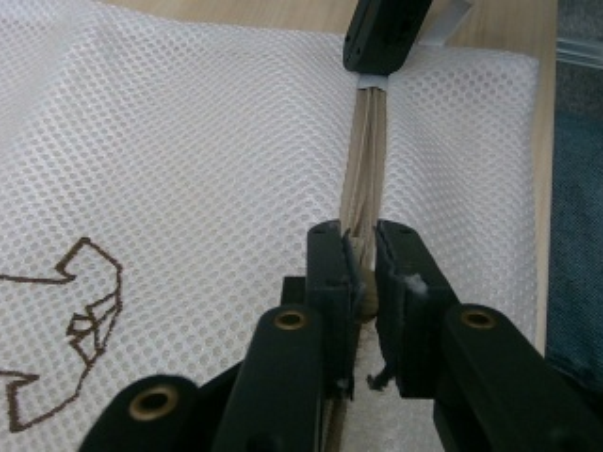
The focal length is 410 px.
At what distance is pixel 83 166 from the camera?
17.3cm

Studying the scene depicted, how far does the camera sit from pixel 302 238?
5.95 inches

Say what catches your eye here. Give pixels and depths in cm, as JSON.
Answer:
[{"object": "brown outline drawing", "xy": [40, 339], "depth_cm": 14.2}]

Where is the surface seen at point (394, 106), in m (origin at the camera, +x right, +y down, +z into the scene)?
(0.041, -0.052, 0.175)

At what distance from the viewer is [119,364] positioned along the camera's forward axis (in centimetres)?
13.7

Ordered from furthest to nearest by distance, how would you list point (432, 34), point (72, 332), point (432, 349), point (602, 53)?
point (602, 53) > point (432, 34) > point (72, 332) > point (432, 349)

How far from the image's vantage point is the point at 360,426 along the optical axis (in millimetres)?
105

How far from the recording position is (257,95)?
0.18 m

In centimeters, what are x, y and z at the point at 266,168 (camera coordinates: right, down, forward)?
(-1.4, -2.4, 16.9)

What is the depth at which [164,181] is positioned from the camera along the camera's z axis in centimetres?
16.9

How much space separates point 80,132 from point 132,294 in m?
0.08

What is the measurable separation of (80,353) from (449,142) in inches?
6.18

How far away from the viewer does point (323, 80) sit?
0.18 metres

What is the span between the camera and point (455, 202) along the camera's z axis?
15.3 centimetres

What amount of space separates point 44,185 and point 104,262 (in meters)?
0.04

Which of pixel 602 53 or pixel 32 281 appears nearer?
pixel 32 281

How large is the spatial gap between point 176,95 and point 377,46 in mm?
92
